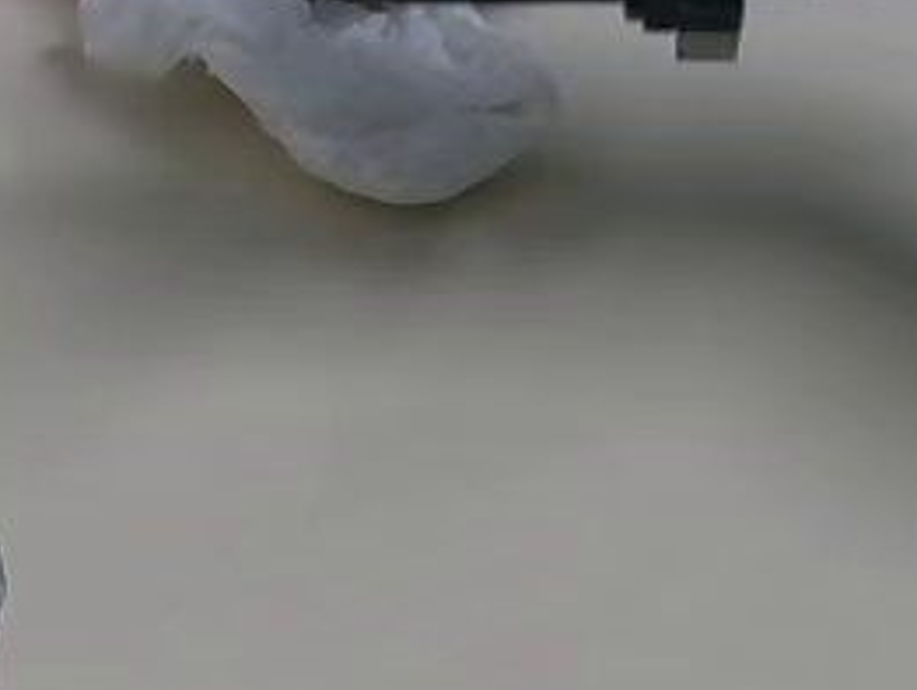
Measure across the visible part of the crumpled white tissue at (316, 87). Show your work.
Real span ≈ 10.3 cm
Edge pixels: (81, 50), (548, 125)
Apparent span = √((548 - 81)² + (125 - 50)²) = 473 px
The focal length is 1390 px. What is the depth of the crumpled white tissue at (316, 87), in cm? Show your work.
Distance = focal length × real span / apparent span = 1390 × 10.3 / 473 = 30.3 cm
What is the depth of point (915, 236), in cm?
27.3
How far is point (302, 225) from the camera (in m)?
0.271
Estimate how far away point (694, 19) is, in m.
0.215
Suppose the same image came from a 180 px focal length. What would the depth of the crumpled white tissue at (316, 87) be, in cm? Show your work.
Distance = focal length × real span / apparent span = 180 × 10.3 / 473 = 3.9 cm
